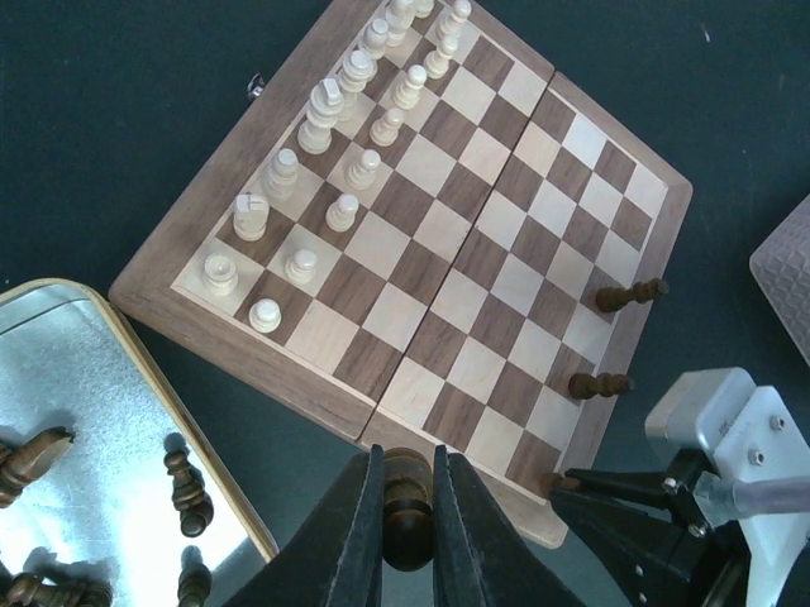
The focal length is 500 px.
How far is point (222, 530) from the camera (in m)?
0.25
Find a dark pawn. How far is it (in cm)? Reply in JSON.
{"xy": [584, 386], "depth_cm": 30.5}
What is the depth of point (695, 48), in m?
0.45
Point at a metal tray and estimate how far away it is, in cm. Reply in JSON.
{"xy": [99, 521], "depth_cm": 23.8}
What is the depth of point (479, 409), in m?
0.29
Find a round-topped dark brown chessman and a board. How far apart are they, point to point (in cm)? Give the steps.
Round-topped dark brown chessman: at (409, 474), depth ≈ 10.4 cm
Board: at (446, 321), depth ≈ 29.1 cm
Gap across the image ≈ 3.5 cm
Depth gap = 29.1 - 10.4 = 18.7 cm
Straight-line distance = √(gap across the image² + depth gap²) = √(3.5² + 18.7²) = 19.0 cm
